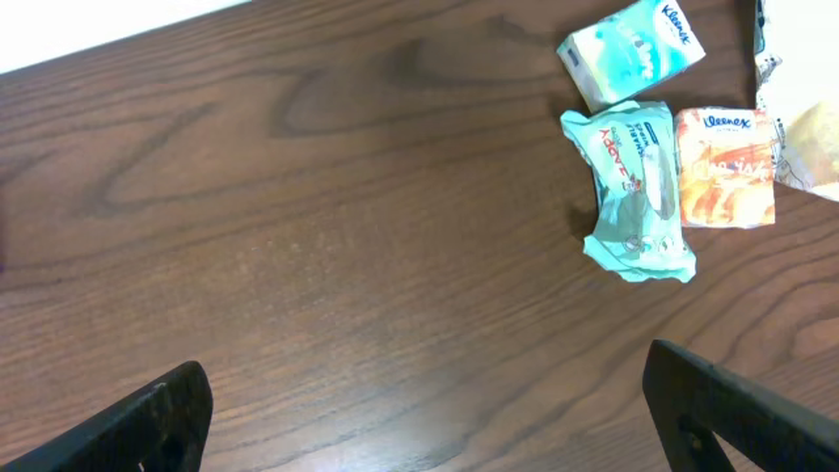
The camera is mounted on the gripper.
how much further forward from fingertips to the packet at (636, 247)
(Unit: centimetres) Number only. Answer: 15.2
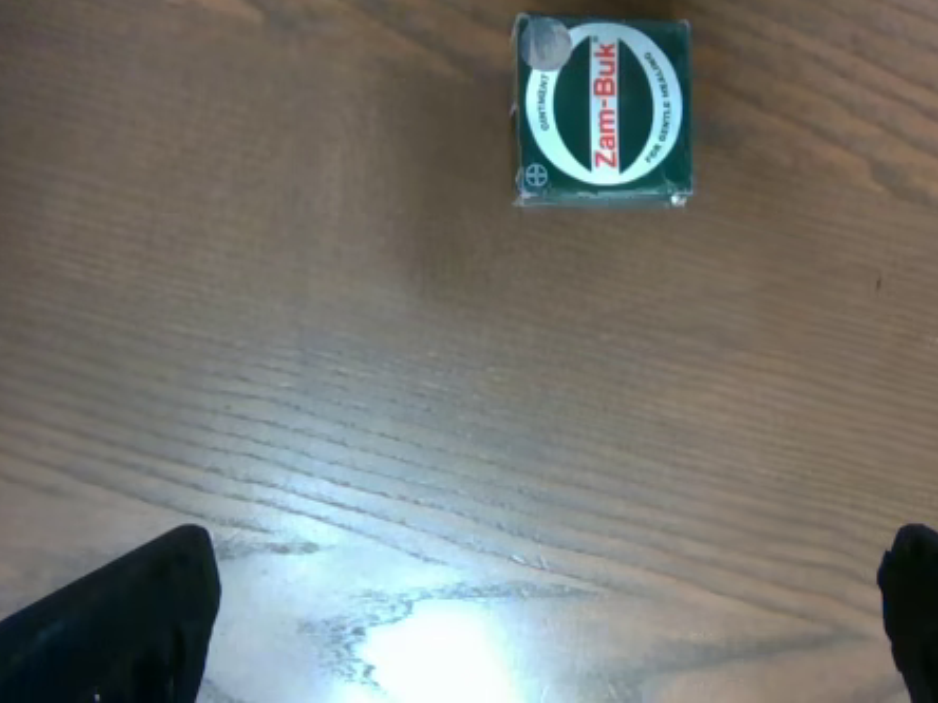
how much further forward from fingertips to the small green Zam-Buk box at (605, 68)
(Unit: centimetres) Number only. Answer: 18.3
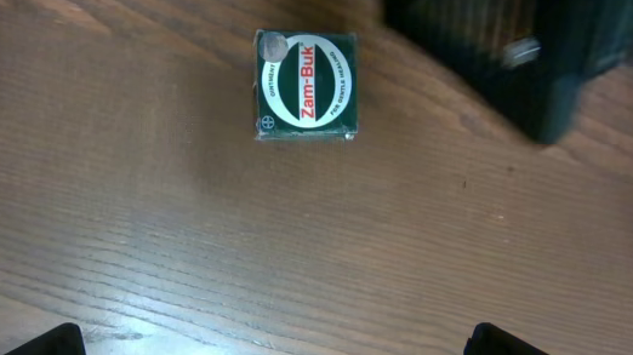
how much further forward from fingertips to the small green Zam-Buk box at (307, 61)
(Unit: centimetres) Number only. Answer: 18.3
